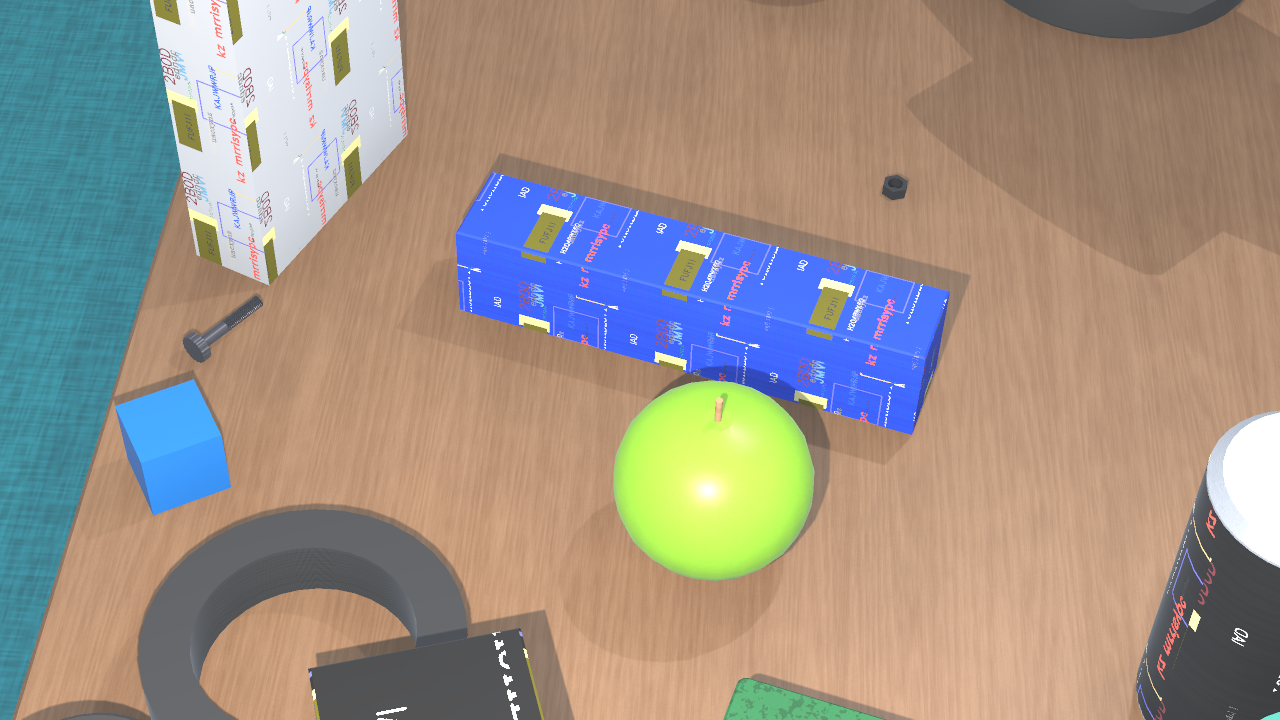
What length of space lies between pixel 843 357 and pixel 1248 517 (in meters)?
0.199

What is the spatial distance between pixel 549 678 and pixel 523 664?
0.108 metres

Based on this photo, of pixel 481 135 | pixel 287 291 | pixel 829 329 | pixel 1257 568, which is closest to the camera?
pixel 1257 568

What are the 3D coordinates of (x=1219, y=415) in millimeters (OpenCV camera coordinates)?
(224, 21, 837)

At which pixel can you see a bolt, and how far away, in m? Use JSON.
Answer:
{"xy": [203, 342], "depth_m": 0.837}

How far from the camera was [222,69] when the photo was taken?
0.792m

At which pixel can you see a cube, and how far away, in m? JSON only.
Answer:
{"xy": [173, 446], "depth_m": 0.776}

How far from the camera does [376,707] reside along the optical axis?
2.071 feet

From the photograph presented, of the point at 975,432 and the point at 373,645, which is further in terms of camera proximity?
the point at 975,432

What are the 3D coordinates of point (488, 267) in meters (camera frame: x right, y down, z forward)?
(-0.059, -0.036, 0.841)

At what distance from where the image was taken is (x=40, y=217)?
2078 mm

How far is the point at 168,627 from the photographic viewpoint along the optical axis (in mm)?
731

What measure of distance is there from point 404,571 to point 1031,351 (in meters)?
0.271

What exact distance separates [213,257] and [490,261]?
122 millimetres

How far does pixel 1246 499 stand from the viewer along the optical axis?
65.2cm

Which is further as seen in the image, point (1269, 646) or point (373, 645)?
point (373, 645)

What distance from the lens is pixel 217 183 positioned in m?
0.842

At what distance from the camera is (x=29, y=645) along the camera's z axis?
1.747 m

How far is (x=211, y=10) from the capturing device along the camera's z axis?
0.773 meters
